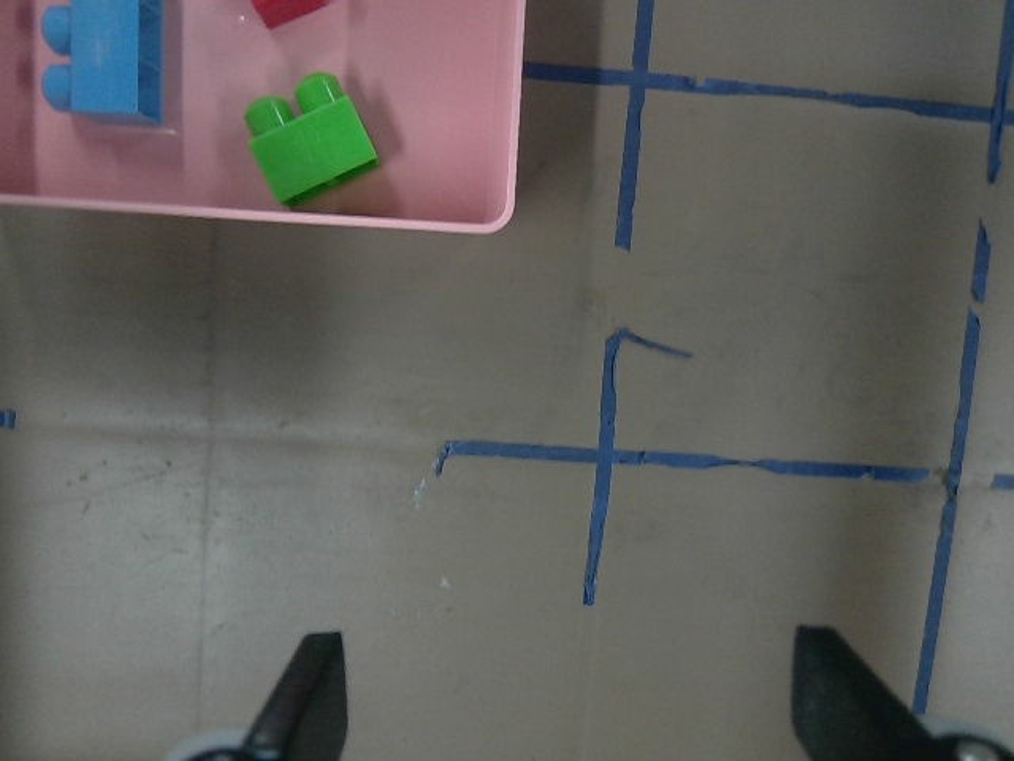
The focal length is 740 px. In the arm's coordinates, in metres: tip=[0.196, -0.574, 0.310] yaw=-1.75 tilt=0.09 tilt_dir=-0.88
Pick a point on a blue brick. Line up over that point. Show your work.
Blue brick: at (111, 38)
Where the gripper would land: (502, 449)
Offset right in the image ≈ -0.212 m
Offset up in the image ≈ 0.240 m
Image right, in the arm's axes = (cos(yaw), sin(yaw)) = (cos(-1.75), sin(-1.75)) = (-0.178, -0.984)
Image up, in the arm's axes = (-sin(yaw), cos(yaw)) = (0.984, -0.178)
Move = offset right × image right + offset up × image up = -0.212 × (-0.178, -0.984) + 0.240 × (0.984, -0.178) = (0.274, 0.166) m
Target = tip + move = (0.196, -0.574) + (0.274, 0.166) = (0.470, -0.408) m
Distance to move = √(0.274² + 0.166²) = 0.320 m
Lined up already (within 0.02 m)? 0.320 ≥ 0.02, so no
